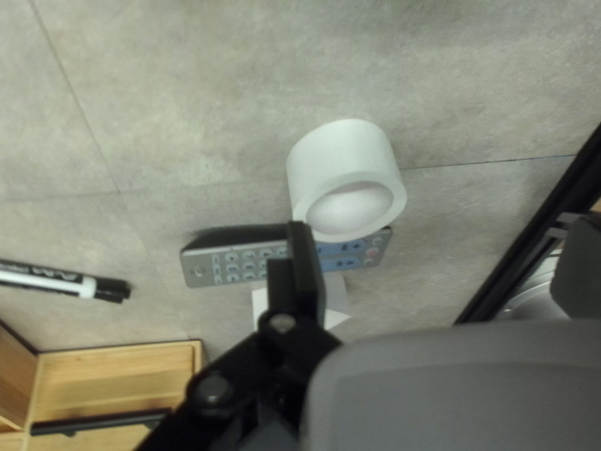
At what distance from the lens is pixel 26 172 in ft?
0.848

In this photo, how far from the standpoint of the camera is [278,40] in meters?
0.215

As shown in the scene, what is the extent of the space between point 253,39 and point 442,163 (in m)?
0.150

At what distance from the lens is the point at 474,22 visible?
221 mm

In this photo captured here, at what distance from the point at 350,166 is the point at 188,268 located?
5.60 inches

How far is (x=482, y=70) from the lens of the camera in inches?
9.61

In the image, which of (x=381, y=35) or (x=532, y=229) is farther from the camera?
(x=532, y=229)

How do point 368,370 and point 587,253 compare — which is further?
point 587,253

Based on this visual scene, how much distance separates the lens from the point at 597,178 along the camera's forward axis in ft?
1.000

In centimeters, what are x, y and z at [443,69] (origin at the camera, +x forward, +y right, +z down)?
(24.0, 7.3, -8.1)

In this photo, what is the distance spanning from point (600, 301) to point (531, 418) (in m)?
0.089

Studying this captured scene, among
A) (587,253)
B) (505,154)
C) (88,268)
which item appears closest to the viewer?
(587,253)

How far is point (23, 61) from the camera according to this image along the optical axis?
205 mm

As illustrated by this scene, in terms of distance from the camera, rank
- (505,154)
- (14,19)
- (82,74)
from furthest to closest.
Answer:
(505,154)
(82,74)
(14,19)

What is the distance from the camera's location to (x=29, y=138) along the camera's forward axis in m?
0.239

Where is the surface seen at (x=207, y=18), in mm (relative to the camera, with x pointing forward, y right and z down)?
(201, -42, -93)

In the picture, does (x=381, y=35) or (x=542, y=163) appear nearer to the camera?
(x=381, y=35)

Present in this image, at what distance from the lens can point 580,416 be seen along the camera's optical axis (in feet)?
0.234

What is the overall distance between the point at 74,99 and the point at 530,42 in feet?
0.760

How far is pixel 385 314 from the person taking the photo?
48.5 centimetres

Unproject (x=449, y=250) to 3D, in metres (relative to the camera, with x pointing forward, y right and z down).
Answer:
(0.390, 0.126, 0.021)

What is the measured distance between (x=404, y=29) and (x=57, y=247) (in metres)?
0.272

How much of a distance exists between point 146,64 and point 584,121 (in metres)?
0.256
